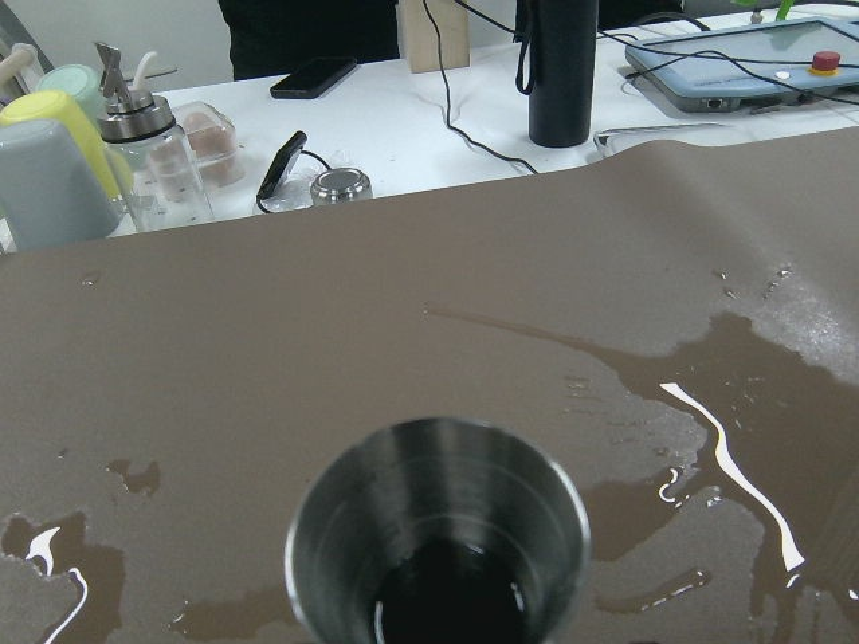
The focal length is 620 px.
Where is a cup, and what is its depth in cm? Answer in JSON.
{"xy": [440, 537], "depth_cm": 13.0}
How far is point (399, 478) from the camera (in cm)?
12.0
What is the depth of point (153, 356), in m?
0.322
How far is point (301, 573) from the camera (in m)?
0.098
